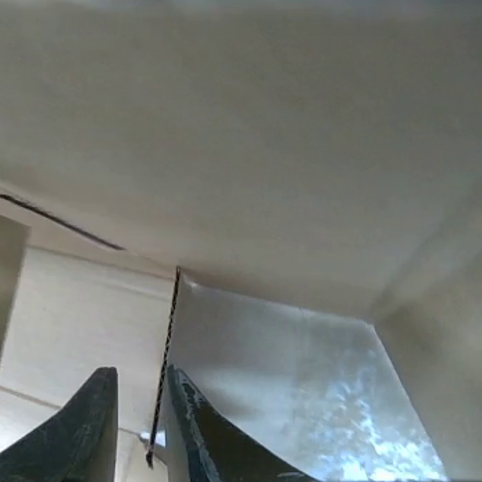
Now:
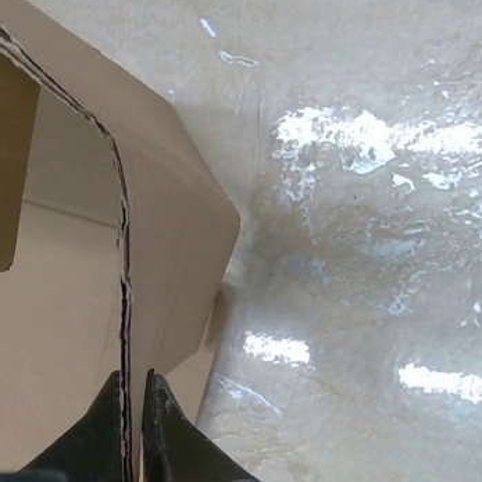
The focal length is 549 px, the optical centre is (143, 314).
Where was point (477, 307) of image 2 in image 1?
out of view
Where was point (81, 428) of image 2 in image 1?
on the gripper
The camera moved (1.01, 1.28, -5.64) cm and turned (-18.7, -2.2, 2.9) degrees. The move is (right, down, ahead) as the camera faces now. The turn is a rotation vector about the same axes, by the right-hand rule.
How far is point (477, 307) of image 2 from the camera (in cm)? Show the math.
In image 1: out of view, so can't triangulate
Depth ≈ 21.9 cm
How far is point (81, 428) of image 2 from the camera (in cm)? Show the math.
In image 1: it moves with the camera, so can't triangulate
Depth ≈ 9.9 cm
